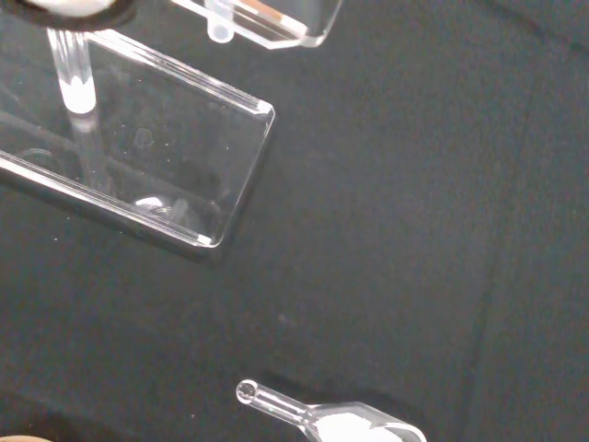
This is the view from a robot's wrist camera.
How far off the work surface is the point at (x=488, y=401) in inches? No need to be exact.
0 in
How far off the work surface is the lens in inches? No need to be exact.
12 in
